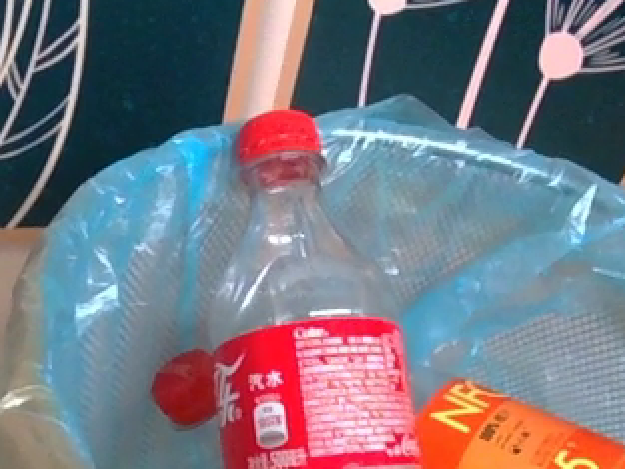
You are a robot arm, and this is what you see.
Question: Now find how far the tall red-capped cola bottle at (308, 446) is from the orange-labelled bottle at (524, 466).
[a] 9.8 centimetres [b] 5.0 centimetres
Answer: [a] 9.8 centimetres

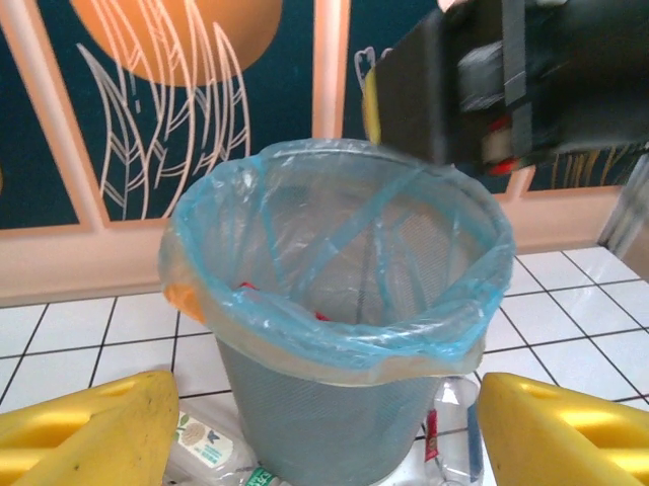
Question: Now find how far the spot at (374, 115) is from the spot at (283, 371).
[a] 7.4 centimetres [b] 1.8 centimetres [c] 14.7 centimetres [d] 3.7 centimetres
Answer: [c] 14.7 centimetres

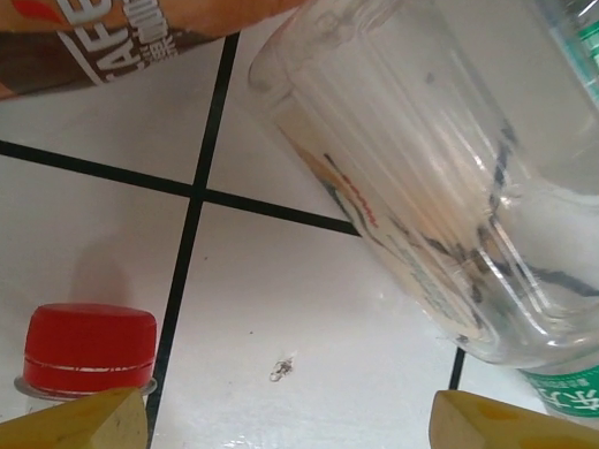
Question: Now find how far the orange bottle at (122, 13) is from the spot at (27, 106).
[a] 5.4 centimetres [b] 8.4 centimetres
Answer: [a] 5.4 centimetres

